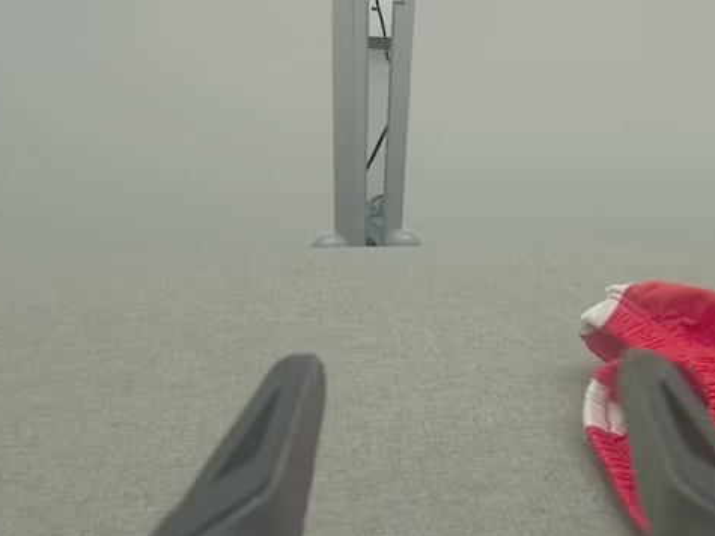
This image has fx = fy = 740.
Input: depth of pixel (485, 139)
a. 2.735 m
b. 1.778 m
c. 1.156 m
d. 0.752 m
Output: d
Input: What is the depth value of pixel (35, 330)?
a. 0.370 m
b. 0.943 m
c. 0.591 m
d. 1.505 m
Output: a
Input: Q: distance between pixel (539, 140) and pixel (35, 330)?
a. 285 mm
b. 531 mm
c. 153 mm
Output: b
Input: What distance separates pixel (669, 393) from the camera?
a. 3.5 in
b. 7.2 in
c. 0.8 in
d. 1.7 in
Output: a
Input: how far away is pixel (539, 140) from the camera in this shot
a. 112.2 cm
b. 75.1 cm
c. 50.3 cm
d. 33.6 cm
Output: b
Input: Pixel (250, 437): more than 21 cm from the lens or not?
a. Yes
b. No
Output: b
